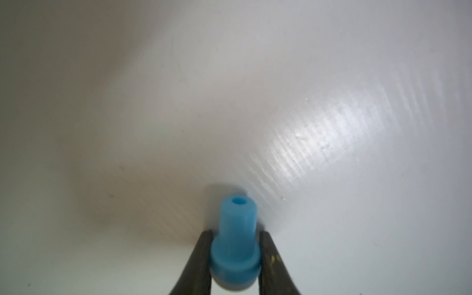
### Q: how far are the fingertips from the blue stamp at column 234, row 252?
Approx. 2.2 centimeters.

